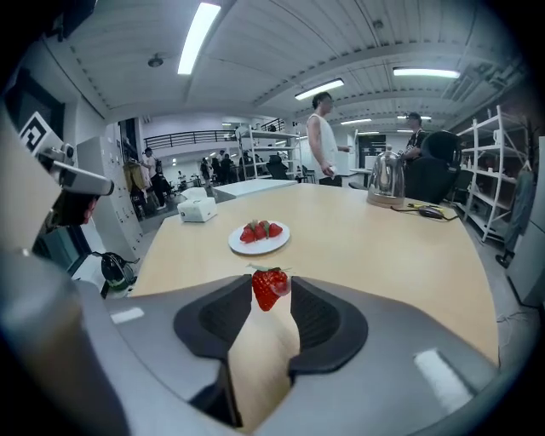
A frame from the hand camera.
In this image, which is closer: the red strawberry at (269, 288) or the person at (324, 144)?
The red strawberry is in front.
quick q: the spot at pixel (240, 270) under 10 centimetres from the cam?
no
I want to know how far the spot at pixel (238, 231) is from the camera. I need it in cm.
I'd say 34.3 centimetres.
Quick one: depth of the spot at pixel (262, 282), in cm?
It's about 10.7 centimetres away.
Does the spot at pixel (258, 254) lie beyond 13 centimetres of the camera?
yes
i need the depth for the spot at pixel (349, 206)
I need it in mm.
The depth is 447 millimetres.
